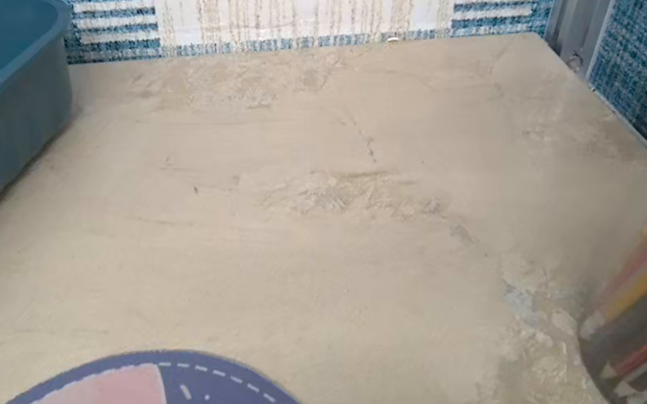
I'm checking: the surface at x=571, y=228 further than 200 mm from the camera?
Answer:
yep
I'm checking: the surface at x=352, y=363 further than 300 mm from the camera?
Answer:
nope
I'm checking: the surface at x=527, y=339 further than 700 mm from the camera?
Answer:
nope
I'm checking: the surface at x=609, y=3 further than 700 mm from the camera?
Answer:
nope
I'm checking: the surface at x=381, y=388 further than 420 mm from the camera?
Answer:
nope
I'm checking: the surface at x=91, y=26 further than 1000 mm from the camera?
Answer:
nope
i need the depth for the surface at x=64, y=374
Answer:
roughly 231 mm
